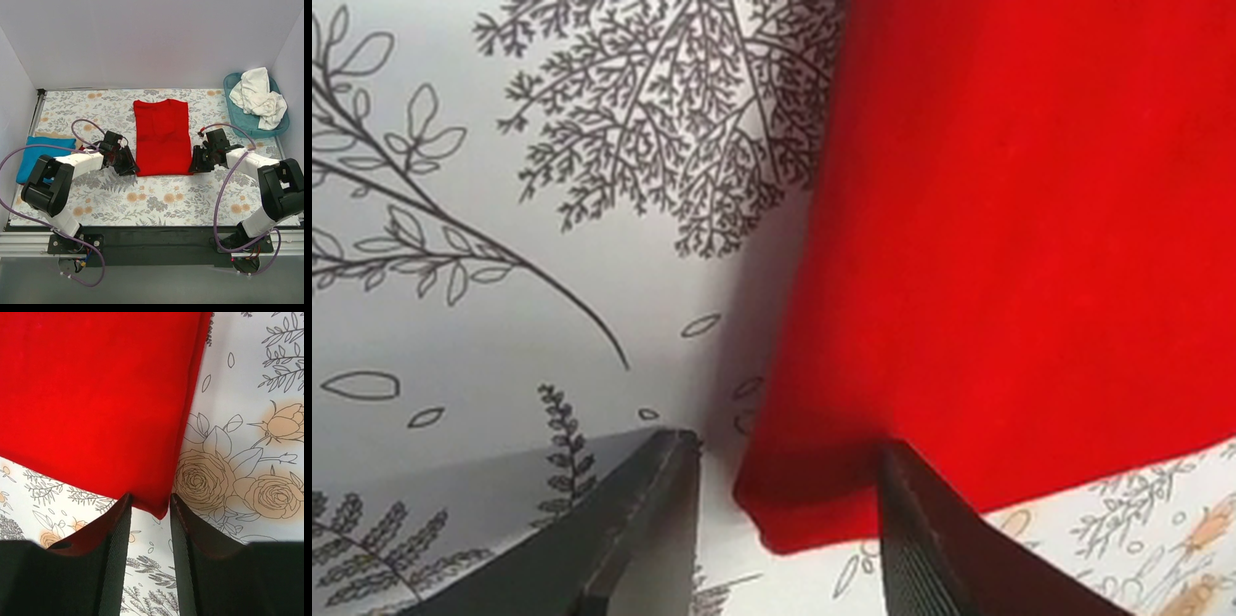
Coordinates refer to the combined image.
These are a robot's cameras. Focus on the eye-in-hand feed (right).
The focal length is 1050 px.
The red shirt at (1208, 56) is positioned to the gripper's right.
To be level with the red shirt at (1208, 56), the gripper must still advance 0.049 m.
